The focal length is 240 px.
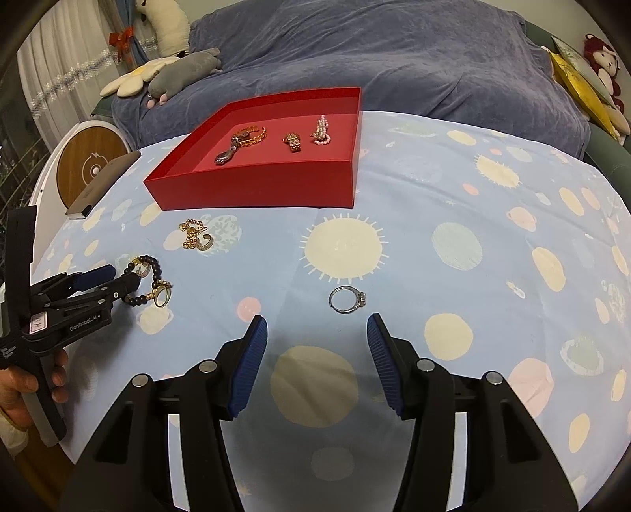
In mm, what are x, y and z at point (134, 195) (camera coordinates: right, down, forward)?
(-299, -100, 311)

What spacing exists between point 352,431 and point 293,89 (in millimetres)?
884

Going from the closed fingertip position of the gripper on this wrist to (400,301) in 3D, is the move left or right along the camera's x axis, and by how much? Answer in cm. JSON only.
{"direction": "right", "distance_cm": 5.6}

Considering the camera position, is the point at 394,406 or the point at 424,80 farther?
the point at 424,80

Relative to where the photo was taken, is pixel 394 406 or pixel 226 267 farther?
pixel 226 267

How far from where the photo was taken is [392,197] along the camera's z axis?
21.6 centimetres

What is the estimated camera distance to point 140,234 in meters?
0.243

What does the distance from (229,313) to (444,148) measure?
31.0cm

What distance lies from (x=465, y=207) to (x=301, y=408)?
8.52 inches

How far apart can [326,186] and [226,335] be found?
0.141 m

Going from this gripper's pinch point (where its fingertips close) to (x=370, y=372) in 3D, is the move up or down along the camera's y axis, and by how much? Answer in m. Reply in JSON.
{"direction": "down", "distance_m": 0.033}

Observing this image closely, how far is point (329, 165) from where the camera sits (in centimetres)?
17.9

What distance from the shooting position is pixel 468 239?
0.579 ft

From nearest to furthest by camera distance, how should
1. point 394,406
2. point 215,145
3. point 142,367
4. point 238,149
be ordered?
point 394,406
point 142,367
point 238,149
point 215,145

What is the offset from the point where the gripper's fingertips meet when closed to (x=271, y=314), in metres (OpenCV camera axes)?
(-0.031, 0.004, 0.033)

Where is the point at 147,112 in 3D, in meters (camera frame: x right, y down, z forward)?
(-0.844, -0.720, 0.840)

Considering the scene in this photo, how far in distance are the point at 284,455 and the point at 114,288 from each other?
0.185 metres

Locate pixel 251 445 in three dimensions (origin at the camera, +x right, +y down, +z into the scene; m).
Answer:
(-0.038, 0.113, 0.108)

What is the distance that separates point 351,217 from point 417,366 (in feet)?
0.498

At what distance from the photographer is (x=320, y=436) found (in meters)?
0.110

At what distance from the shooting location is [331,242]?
0.194m

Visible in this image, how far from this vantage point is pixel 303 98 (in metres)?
0.340

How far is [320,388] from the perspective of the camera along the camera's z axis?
0.418ft

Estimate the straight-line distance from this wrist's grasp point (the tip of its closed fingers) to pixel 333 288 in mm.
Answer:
43

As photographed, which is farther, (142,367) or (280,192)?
(280,192)

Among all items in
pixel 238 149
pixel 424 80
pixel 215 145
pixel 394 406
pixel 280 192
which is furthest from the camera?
pixel 424 80

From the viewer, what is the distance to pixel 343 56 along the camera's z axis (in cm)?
71.9
